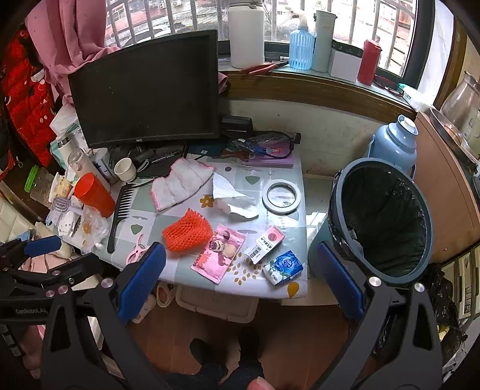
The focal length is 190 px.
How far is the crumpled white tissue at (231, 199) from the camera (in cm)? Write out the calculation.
Real size ≈ 12.9 cm
Endpoints: (213, 187), (256, 216)
Size in pixels = √((256 − 213)² + (216 − 187)²) = 52 px
Distance from the camera = focal length × real size ÷ size in pixels = 190 × 12.9 ÷ 52 = 47.1 cm
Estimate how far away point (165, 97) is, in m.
0.412
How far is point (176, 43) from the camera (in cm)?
30.9
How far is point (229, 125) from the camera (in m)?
0.503
